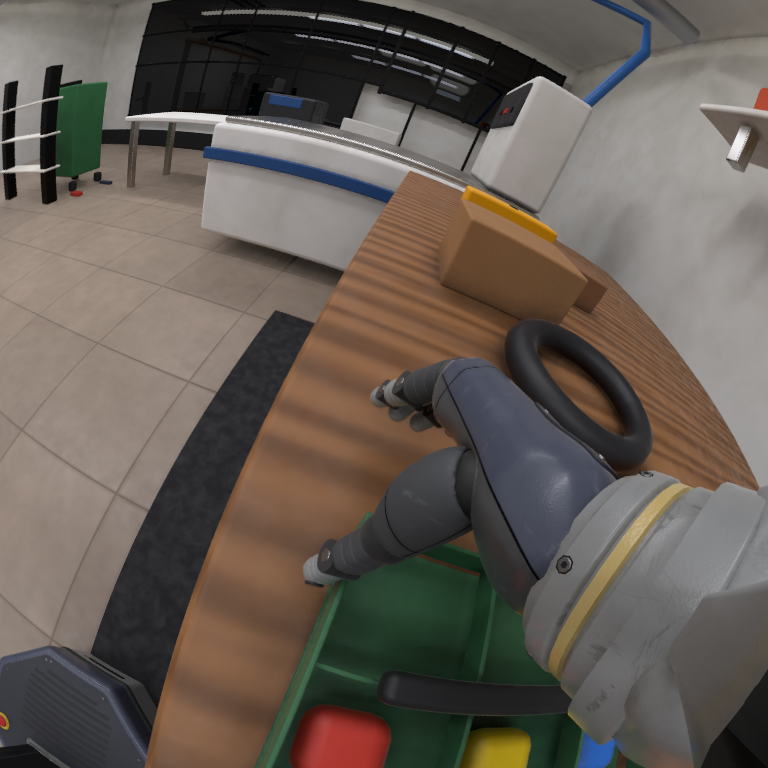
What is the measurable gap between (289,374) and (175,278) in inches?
80.79

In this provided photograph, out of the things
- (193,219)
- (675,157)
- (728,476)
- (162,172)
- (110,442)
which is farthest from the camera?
(162,172)

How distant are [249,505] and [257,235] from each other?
223.2 cm

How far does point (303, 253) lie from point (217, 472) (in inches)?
60.28

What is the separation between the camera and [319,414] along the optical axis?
0.253m

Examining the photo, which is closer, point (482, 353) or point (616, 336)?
point (482, 353)

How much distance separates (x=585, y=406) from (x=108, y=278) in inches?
96.38

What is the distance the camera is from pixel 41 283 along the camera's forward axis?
130.4 cm

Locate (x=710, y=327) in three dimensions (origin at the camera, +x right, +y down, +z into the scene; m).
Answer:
(1.813, -0.314, 1.213)

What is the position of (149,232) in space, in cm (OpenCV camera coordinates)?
(-190.5, -123.1, 206.3)

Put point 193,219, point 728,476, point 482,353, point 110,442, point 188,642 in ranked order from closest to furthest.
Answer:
point 188,642 < point 482,353 < point 728,476 < point 110,442 < point 193,219

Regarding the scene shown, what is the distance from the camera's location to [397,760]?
0.310 ft

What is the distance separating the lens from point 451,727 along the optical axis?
0.105 m

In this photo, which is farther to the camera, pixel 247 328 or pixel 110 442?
pixel 247 328

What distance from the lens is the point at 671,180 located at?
1.541 meters

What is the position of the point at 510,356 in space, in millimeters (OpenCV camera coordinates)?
(147, -32, 370)

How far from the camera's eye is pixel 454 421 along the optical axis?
0.114m

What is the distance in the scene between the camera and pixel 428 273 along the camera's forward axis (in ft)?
1.716

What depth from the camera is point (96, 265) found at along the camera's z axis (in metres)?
1.600

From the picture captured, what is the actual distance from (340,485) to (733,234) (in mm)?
2403

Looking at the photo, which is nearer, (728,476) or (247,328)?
(728,476)

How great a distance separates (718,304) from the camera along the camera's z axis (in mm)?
1163

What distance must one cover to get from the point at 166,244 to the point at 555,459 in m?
2.780
